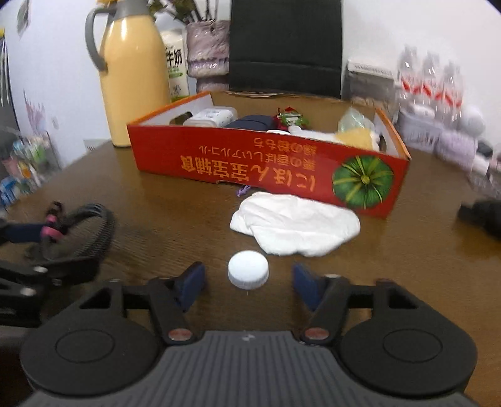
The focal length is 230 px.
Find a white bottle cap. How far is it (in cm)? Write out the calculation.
Position in the image: (248, 270)
Edges: (227, 270), (269, 270)
Span in the image = 269 - 227 = 42 px
Actual span ≈ 2.9 cm
Depth = focal length × actual span / span in the image = 230 × 2.9 / 42 = 15.9 cm
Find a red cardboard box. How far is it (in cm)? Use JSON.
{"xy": [238, 163], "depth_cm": 23.5}
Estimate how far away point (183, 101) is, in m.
0.357
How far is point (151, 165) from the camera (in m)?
0.284
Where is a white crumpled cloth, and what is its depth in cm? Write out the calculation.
Position in the image: (294, 222)
Edges: (233, 215), (352, 239)
Span in the image = √((352 - 233)² + (239 - 215)²) = 121 px
Actual span ≈ 10.7 cm
Depth = focal length × actual span / span in the image = 230 × 10.7 / 121 = 20.3 cm
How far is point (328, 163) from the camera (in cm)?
19.9
